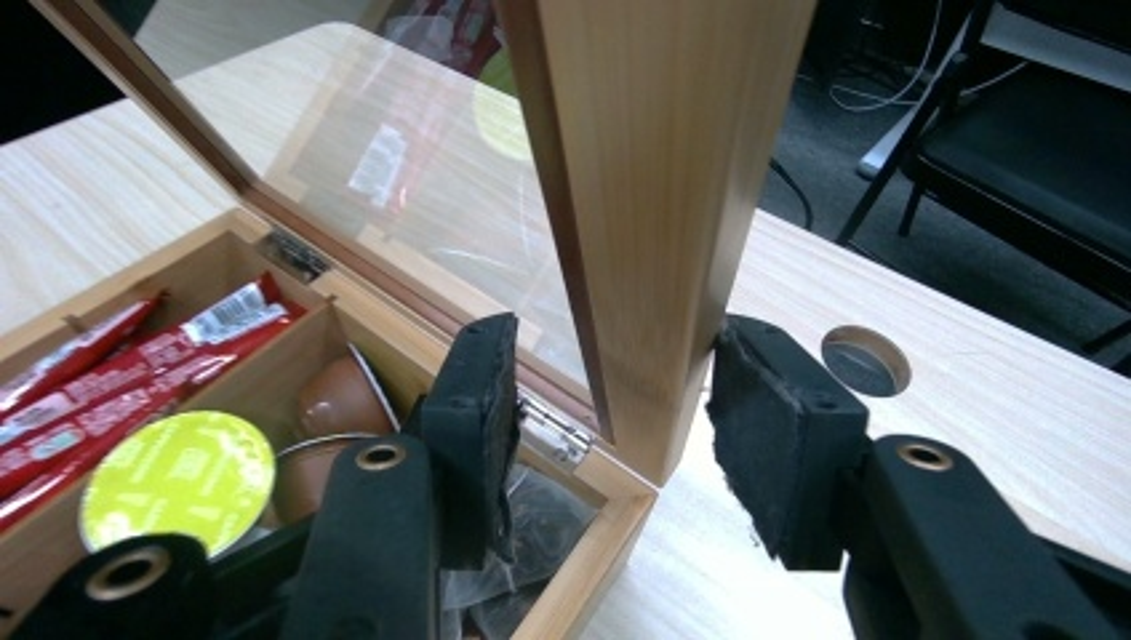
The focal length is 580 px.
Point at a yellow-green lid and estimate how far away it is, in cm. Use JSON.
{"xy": [182, 481], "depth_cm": 18.3}
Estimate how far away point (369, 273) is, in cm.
24.0
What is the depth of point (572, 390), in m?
0.211
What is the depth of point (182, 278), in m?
0.250
